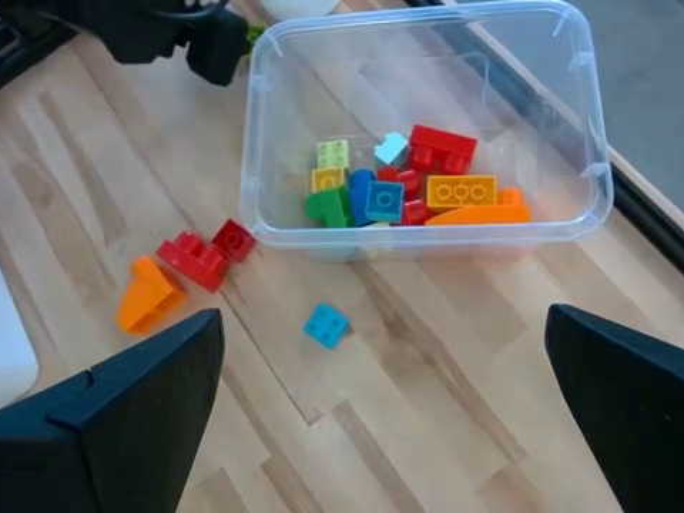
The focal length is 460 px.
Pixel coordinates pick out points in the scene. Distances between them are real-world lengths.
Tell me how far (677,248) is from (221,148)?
18.52 inches

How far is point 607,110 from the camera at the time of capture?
1385 mm

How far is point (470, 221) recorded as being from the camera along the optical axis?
42.7cm

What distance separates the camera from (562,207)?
44.9 cm

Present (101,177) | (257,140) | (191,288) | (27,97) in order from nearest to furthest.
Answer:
(257,140)
(191,288)
(101,177)
(27,97)

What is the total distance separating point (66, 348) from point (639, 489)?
53.7 cm

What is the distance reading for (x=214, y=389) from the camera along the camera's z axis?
0.329ft

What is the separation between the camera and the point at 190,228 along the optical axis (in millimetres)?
504

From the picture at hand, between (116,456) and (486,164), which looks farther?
(486,164)

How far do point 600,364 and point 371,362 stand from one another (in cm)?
36.3

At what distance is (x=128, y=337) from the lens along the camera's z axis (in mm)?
482

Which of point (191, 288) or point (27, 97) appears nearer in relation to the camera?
point (191, 288)

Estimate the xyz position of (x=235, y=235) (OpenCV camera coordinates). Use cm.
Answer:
(-10.7, -2.1, 47.3)

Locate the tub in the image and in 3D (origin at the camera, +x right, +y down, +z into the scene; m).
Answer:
(429, 128), at (0.086, -0.125, 0.455)

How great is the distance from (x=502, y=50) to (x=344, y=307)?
327mm

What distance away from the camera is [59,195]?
0.540 meters

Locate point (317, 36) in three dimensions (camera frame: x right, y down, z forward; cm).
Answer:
(-2.0, -17.7, 37.3)

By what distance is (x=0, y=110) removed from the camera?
58.8cm
